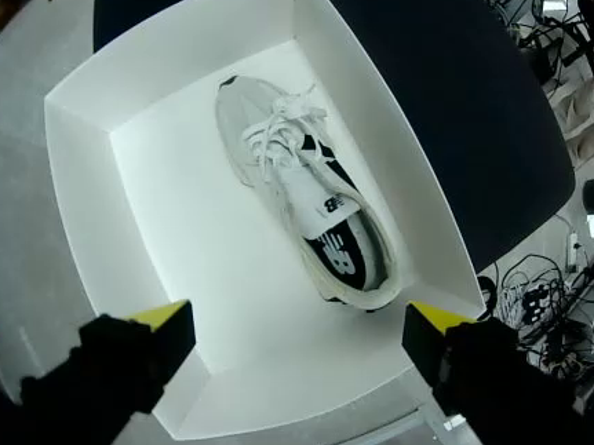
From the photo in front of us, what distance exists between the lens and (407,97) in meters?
0.346

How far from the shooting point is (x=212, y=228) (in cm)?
34.2

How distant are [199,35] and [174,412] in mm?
405

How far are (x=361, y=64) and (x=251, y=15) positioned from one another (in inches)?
6.04

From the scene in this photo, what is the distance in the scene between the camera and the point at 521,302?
107.2 centimetres

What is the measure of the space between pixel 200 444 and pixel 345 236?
149.7 cm

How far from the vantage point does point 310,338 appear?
13.19 inches

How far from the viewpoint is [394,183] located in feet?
0.942

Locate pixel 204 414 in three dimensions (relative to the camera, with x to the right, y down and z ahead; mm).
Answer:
(-96, 203, 245)

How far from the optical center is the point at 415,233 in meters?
0.290

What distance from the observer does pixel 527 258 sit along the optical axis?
1.092 metres

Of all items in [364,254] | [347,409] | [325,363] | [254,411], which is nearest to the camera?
[254,411]

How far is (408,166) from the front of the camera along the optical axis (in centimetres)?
23.6

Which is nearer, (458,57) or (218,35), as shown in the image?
(218,35)

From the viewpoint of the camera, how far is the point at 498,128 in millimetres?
344

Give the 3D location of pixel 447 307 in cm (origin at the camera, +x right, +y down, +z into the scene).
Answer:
(14.4, 8.4, 24.4)

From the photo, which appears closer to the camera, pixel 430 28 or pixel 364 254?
pixel 364 254

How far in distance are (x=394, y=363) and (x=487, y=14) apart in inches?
23.16

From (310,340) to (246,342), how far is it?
8.0 centimetres

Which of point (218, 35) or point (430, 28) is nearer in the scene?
point (218, 35)

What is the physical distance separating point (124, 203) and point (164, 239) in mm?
73

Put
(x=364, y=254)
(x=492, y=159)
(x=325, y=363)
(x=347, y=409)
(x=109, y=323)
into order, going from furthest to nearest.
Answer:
(x=347, y=409)
(x=492, y=159)
(x=364, y=254)
(x=325, y=363)
(x=109, y=323)

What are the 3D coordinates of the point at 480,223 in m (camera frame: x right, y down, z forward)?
(0.252, 0.005, 0.343)
